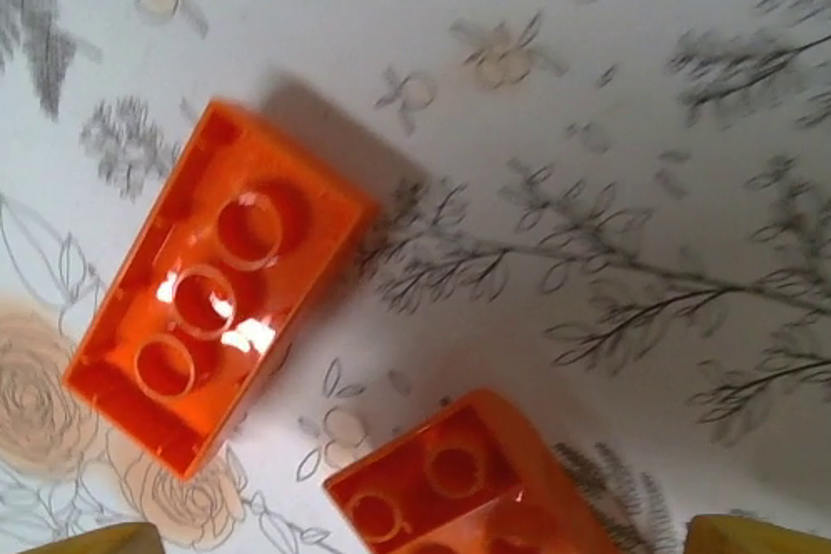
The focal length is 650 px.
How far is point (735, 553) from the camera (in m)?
0.080
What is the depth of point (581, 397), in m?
0.116
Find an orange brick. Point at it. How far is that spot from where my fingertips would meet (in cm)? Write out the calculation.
Where the fingertips would meet: at (425, 549), depth ≈ 9.3 cm
Orange brick: at (254, 226), depth ≈ 11.4 cm
Forward = object depth − fingertip depth = 11.4 − 9.3 = 2.1 cm
Right of the fingertips ≈ -3.0 cm
Down from the fingertips ≈ -4.9 cm
Total distance = √(forward² + right² + down²) = √(2.1² + (-3.0)² + (-4.9)²) = 6.1 cm
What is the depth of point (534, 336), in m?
0.115
